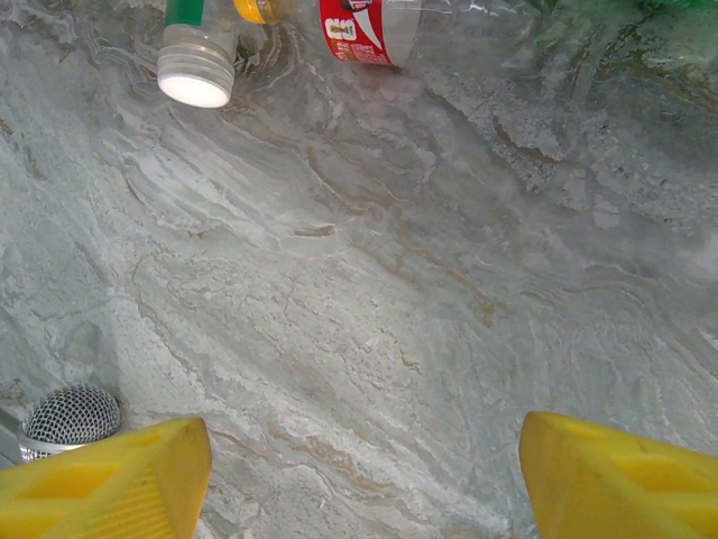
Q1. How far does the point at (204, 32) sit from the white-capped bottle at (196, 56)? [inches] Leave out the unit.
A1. 0.6

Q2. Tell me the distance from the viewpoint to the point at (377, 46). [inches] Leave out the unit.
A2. 8.1

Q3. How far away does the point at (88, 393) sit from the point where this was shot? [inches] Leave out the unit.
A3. 10.1

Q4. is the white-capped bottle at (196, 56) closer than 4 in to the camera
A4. no

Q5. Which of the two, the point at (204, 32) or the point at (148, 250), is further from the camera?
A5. point at (148, 250)

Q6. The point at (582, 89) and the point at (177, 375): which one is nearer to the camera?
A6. point at (582, 89)

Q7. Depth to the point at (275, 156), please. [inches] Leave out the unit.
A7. 10.3

